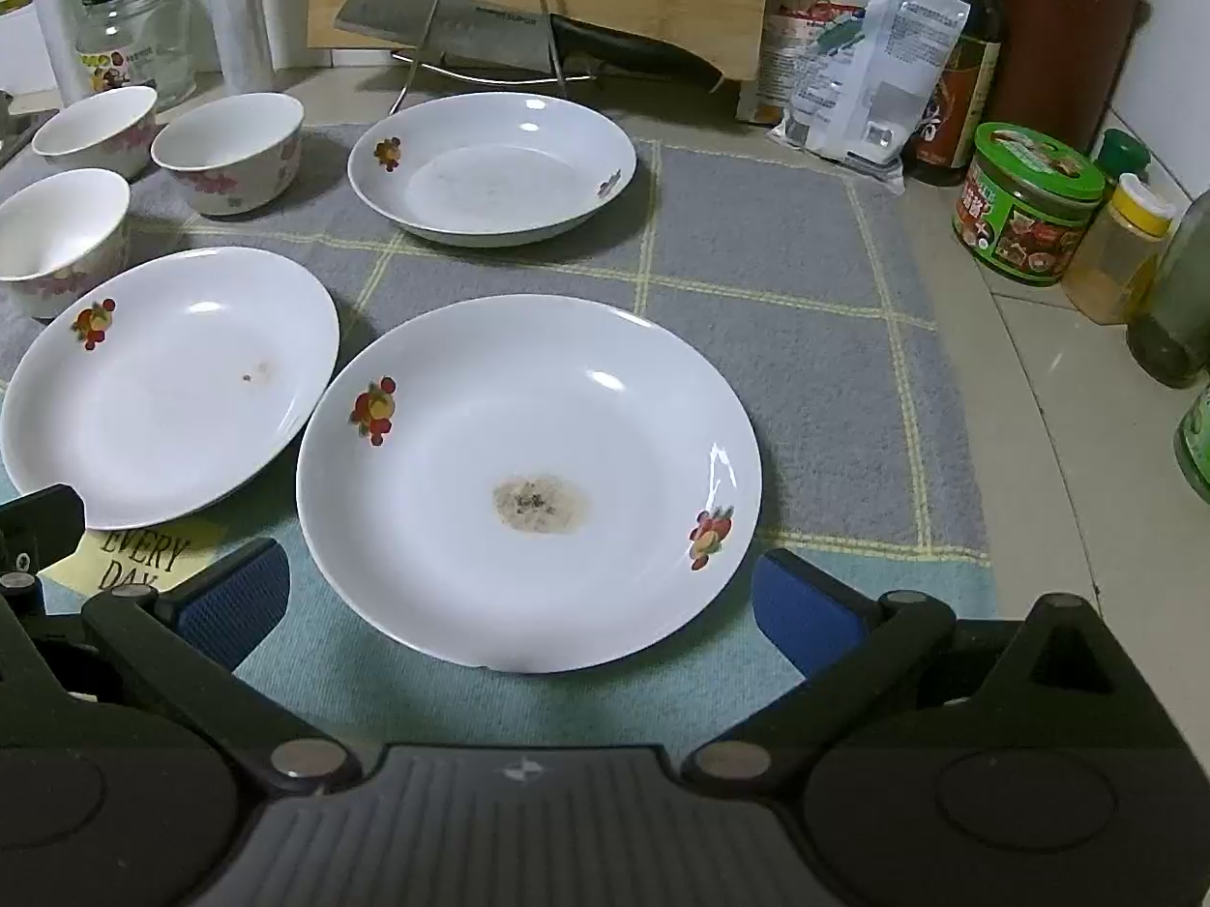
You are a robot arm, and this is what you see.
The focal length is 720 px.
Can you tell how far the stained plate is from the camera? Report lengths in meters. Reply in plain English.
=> I'd estimate 0.292 m.
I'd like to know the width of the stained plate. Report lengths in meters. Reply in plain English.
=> Best guess: 0.176 m.
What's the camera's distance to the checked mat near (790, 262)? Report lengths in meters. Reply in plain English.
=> The checked mat sits about 0.405 m away.
